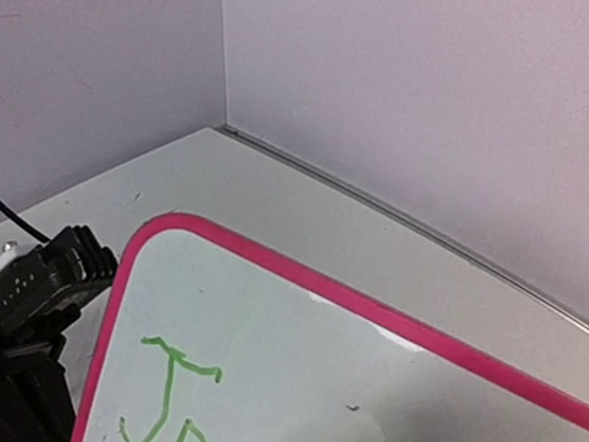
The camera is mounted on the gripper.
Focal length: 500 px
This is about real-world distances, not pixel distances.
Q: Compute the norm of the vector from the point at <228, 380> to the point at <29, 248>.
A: 9 cm
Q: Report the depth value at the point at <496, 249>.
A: 58 cm
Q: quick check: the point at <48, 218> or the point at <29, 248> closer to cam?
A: the point at <29, 248>
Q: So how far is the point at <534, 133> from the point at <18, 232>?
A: 62 cm
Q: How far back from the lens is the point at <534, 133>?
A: 48 cm
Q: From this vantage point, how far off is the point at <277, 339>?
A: 15 cm
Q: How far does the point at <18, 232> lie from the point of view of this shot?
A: 56 cm
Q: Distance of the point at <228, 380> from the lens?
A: 16 cm
